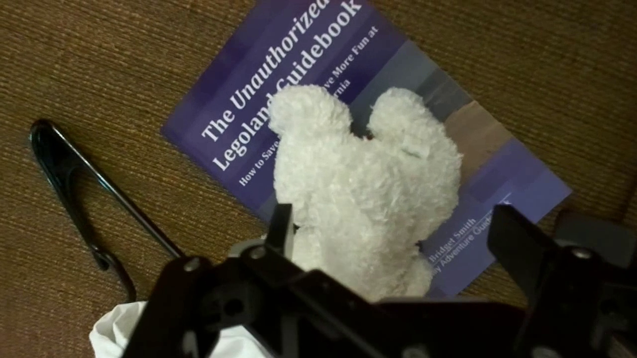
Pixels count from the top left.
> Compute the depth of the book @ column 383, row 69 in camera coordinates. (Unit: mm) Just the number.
235
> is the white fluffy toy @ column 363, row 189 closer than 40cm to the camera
yes
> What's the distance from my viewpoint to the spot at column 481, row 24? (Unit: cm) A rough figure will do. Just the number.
23
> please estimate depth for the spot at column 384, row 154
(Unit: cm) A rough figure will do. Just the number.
19
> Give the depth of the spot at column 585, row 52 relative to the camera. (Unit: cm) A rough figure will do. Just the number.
23
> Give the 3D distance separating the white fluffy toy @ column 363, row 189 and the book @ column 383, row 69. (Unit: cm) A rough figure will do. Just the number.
9
